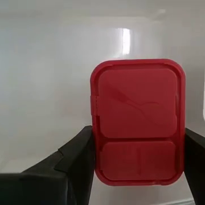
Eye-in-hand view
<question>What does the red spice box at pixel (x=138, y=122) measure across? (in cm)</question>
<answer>Around 4.5 cm, I'd say.</answer>
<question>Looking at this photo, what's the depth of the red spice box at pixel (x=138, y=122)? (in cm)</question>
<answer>That's 8.9 cm.</answer>
